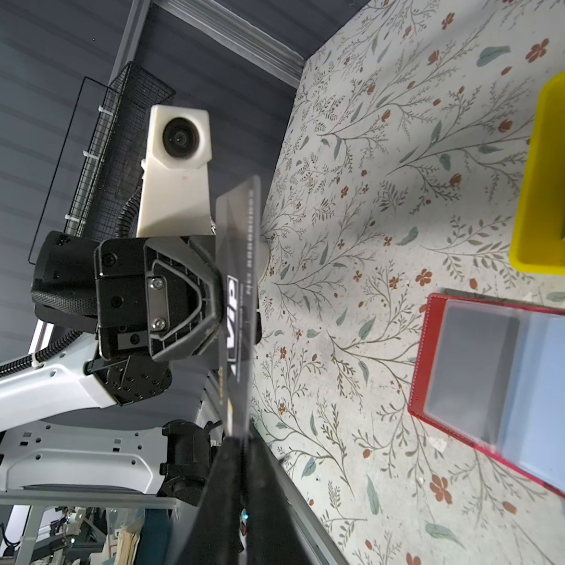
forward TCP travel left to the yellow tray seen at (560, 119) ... 17.5 cm
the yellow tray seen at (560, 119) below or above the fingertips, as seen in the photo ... Above
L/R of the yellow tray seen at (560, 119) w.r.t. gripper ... Right
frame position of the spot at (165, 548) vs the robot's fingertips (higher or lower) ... Lower
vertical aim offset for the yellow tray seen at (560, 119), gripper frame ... Up 7.6 cm
